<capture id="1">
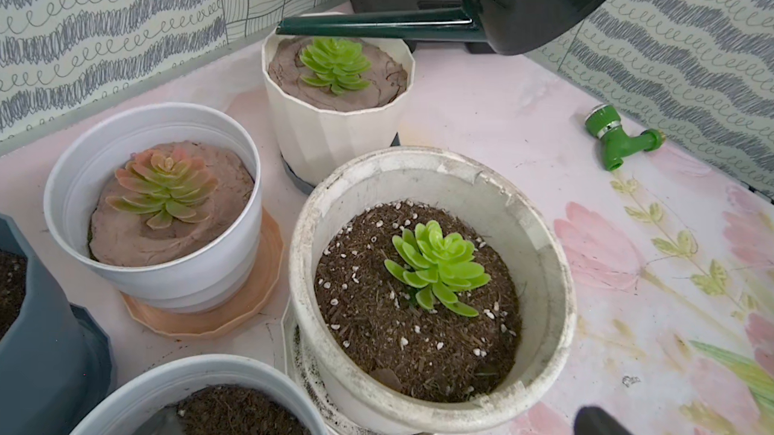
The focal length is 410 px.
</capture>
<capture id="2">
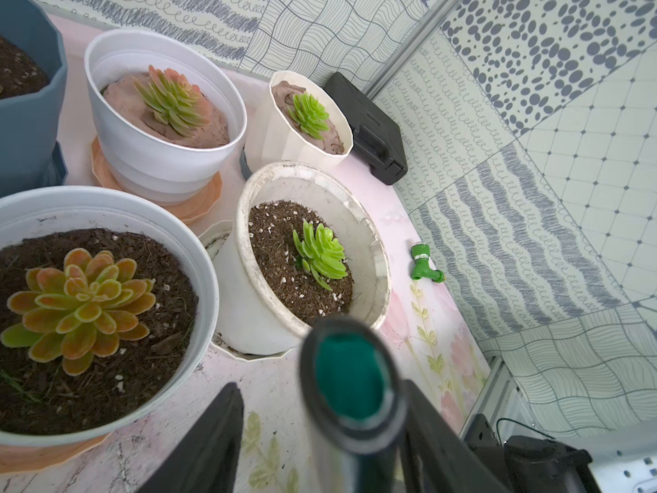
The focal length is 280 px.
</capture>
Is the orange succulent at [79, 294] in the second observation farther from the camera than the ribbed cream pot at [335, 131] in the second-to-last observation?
no

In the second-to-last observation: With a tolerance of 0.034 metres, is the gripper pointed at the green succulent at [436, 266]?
no

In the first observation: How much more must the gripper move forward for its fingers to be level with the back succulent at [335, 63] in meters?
approx. 0.304 metres

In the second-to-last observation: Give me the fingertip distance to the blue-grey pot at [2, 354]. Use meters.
approx. 0.198 metres

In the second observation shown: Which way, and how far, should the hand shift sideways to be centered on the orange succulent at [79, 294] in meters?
left: 0.125 metres

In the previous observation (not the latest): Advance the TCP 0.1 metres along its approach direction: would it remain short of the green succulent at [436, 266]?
yes

